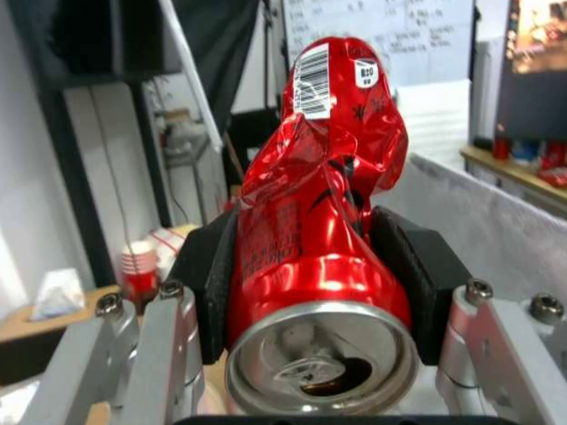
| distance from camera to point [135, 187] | 112.8 cm |
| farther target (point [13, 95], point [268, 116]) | Point [268, 116] |
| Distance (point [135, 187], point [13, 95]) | 48.9 cm |
